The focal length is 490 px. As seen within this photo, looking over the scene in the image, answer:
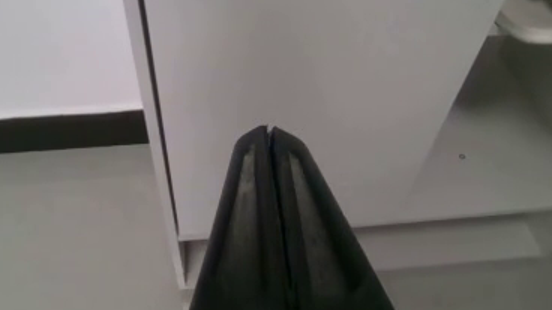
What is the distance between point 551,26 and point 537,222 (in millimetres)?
332

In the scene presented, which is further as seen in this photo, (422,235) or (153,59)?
(422,235)

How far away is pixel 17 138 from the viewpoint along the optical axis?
24.43 inches

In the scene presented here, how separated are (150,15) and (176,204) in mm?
185

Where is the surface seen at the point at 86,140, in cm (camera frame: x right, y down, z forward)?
(-26.3, -2.1, 64.4)

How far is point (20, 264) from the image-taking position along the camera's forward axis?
55.3cm

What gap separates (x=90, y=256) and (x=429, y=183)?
0.398 meters

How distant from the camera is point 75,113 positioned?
0.615 metres

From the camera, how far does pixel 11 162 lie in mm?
635

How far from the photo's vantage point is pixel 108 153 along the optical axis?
657mm

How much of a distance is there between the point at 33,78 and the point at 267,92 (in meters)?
0.379

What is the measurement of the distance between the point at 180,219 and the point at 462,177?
11.73 inches

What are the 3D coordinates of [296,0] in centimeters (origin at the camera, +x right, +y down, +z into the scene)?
(1.0, -8.9, 28.2)

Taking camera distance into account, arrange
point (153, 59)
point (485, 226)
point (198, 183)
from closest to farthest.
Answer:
1. point (153, 59)
2. point (198, 183)
3. point (485, 226)

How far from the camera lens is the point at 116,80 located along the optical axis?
59.2cm

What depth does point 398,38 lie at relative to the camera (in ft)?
1.041

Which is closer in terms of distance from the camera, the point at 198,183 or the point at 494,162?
the point at 198,183

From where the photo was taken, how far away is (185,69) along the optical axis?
0.988 feet

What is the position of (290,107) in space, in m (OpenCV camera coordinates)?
(0.008, -0.034, 0.346)

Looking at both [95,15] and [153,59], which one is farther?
[95,15]

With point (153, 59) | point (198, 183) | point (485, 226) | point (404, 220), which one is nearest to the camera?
point (153, 59)

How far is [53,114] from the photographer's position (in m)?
0.609
